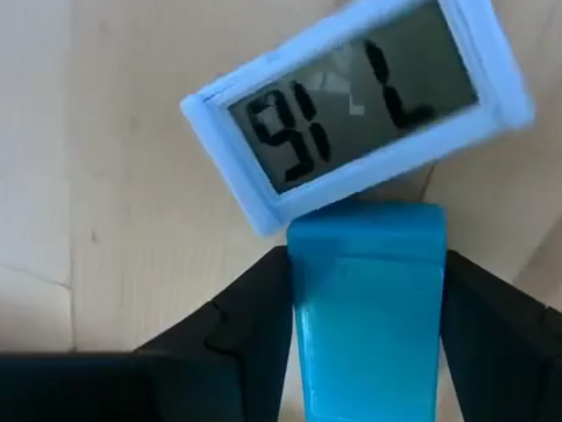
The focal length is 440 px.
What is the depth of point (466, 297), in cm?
8.1
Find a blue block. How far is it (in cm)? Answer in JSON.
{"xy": [366, 248], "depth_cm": 9.0}
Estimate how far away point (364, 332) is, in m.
0.10
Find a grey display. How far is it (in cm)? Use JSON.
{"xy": [381, 86], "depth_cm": 8.1}
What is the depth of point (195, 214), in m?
0.12
